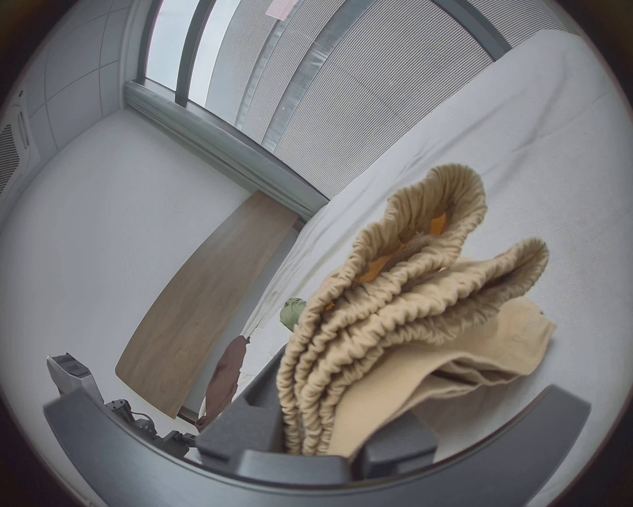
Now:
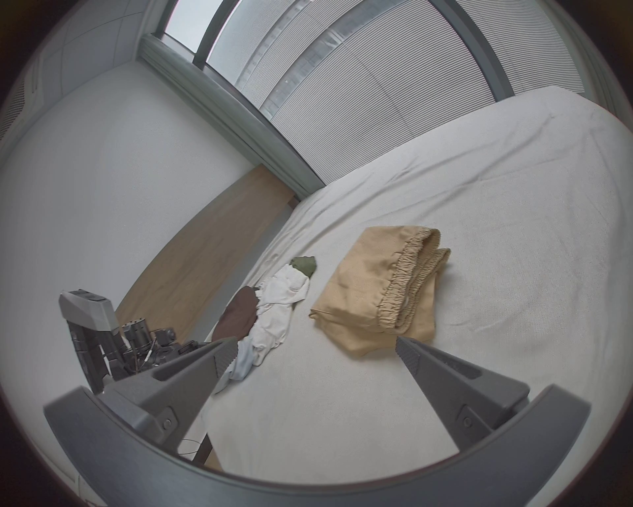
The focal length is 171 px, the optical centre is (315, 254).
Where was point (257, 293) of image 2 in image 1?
[247, 348]
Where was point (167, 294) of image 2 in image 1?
[167, 342]
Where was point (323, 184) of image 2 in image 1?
[327, 200]
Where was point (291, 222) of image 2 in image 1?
[295, 249]
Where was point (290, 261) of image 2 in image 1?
[284, 304]
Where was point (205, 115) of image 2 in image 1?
[195, 150]
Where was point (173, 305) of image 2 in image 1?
[174, 353]
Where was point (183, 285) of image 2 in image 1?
[182, 331]
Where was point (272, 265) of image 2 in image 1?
[271, 305]
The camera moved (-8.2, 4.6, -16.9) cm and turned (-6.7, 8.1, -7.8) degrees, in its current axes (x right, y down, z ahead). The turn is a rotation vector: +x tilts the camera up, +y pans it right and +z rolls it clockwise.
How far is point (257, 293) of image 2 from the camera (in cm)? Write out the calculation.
Same point in image 1: (247, 348)
Lens distortion: too large to triangulate
Depth: about 61.7 cm
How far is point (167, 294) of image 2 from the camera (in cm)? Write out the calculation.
Same point in image 1: (167, 342)
Lens distortion: too large to triangulate
Depth: about 71.6 cm
